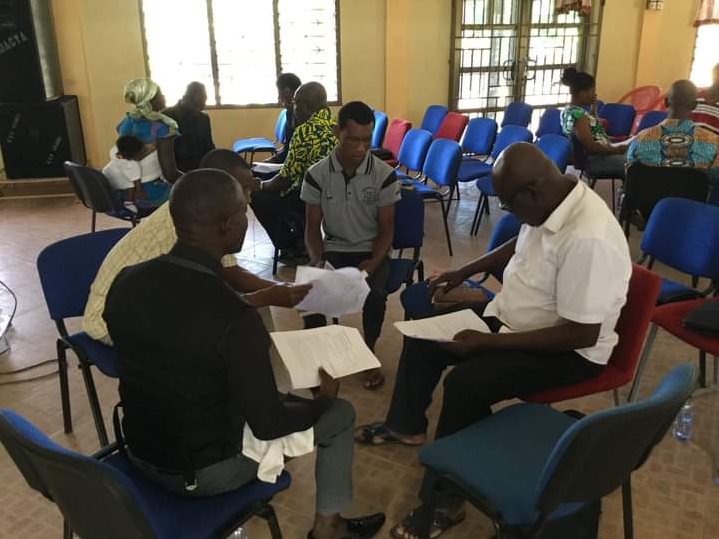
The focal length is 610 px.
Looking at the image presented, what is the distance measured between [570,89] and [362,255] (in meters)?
3.22

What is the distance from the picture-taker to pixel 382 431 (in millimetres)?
2471

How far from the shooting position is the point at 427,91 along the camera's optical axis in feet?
26.0

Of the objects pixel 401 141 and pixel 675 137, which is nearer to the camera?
pixel 675 137

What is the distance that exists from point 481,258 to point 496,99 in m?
6.03

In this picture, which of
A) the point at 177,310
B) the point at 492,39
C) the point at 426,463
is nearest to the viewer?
the point at 177,310

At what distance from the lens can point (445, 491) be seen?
1973 millimetres

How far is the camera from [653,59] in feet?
29.1

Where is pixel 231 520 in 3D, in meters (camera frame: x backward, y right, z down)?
(-1.44, -0.30, 0.59)

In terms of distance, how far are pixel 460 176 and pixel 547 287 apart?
3.27 metres

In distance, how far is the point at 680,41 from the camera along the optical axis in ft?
28.9

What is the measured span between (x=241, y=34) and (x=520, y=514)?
6879 millimetres

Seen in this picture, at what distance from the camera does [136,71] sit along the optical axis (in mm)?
6930

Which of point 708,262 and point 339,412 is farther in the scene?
point 708,262

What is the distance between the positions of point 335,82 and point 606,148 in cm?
369

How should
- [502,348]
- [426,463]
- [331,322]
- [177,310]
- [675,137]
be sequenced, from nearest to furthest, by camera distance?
[177,310] → [426,463] → [502,348] → [331,322] → [675,137]

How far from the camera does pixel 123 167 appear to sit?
429 cm

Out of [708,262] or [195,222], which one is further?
[708,262]

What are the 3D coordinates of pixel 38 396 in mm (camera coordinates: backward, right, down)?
(-2892, -1514, 599)

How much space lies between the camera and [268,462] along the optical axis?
1.46 m

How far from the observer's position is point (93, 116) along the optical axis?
22.7 feet

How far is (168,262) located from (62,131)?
5.88m

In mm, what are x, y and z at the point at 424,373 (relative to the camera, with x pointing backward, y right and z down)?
(-2241, 237, 380)
